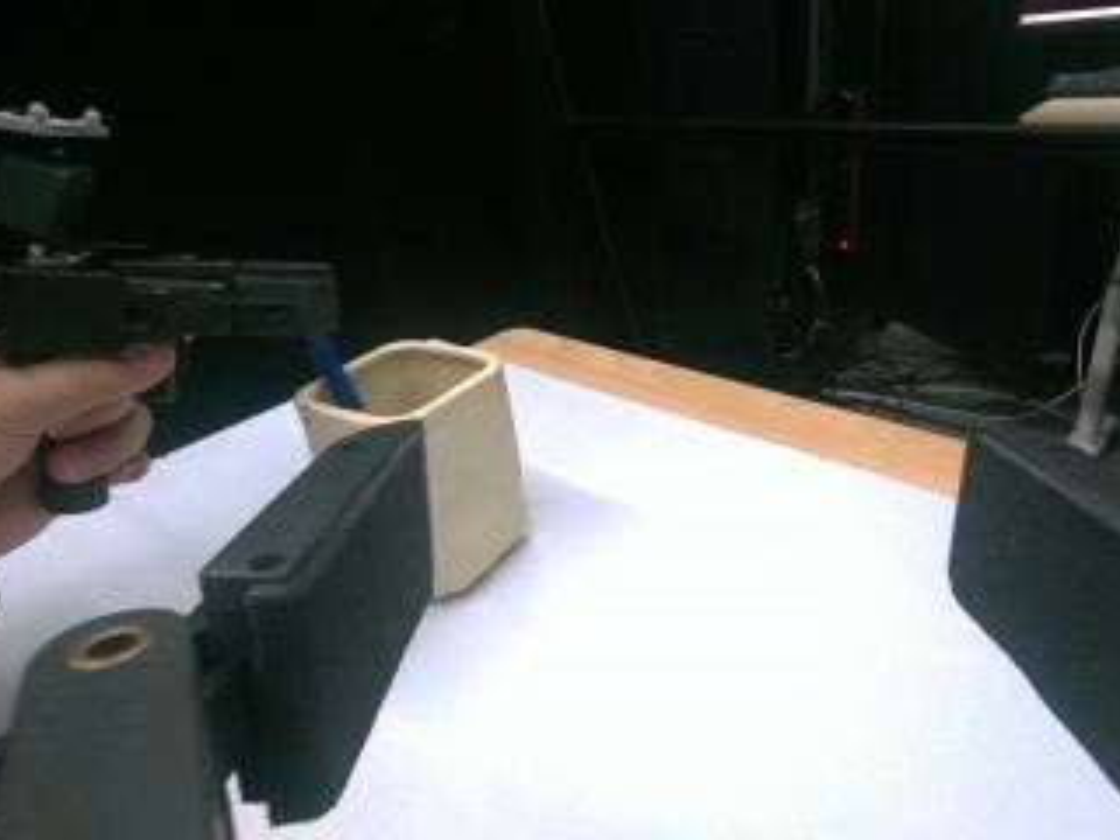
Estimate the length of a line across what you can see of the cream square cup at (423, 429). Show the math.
Physical span ≈ 12.5 cm
Endpoints: (361, 358), (518, 537)
Apparent span = √((518 - 361)² + (537 - 358)²) = 238 px
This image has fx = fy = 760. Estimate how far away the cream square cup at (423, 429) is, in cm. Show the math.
Depth = focal length · physical span / apparent span = 760 · 12.5 / 238 = 39.9 cm
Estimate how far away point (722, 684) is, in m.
0.326
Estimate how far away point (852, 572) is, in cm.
38.3
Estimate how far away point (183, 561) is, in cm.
43.3
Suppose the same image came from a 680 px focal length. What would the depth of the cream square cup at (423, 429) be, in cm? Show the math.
Depth = focal length · physical span / apparent span = 680 · 12.5 / 238 = 35.7 cm
